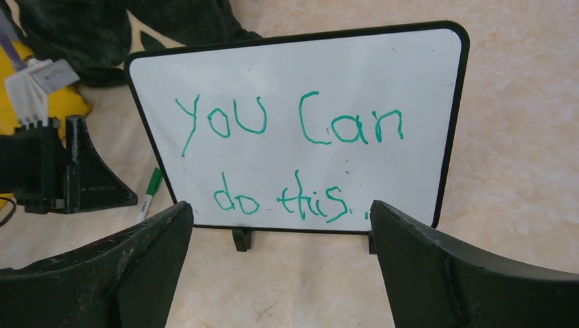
So which is further, the surface at (253, 184) or the surface at (564, 102)?
A: the surface at (564, 102)
B: the surface at (253, 184)
A
Which is the far one, the surface at (460, 274) or the surface at (313, 235)?
A: the surface at (460, 274)
B: the surface at (313, 235)
B
The surface at (481, 74) vs the surface at (133, 282), which is nearer the lens?
A: the surface at (481, 74)
B: the surface at (133, 282)
B
